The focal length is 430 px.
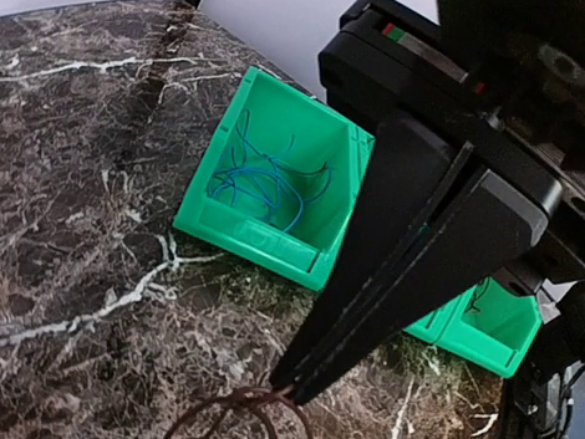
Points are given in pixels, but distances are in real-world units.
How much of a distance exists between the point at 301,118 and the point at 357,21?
308mm

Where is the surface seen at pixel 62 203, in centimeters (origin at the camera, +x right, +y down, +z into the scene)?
(-16.5, -1.3, 27.8)

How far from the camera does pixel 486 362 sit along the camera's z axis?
0.368 meters

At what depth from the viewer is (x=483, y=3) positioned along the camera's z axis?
49 millimetres

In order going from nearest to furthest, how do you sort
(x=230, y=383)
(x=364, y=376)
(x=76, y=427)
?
1. (x=76, y=427)
2. (x=230, y=383)
3. (x=364, y=376)

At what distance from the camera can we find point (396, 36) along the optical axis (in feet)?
0.335

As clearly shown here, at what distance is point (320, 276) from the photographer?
0.314 m

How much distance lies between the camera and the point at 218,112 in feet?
1.495

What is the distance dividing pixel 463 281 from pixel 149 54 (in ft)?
1.573

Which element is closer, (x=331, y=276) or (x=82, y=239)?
(x=331, y=276)

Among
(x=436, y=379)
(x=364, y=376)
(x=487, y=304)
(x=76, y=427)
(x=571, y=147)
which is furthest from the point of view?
(x=487, y=304)

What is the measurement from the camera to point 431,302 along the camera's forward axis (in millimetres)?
96

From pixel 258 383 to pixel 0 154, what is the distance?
259 millimetres

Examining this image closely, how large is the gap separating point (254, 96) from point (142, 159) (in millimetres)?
123

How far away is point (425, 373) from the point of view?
36.1 centimetres

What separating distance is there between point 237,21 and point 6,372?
0.676 m

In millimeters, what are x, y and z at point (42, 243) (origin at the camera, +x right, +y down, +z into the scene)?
(-166, 14, 250)

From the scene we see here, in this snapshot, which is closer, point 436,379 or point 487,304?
point 436,379

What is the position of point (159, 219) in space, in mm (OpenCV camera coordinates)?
(-102, 0, 318)

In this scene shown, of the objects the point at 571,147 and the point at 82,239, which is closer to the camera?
the point at 571,147

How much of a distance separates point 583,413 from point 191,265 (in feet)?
1.874

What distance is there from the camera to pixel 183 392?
0.240 m

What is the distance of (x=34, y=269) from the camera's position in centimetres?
23.6
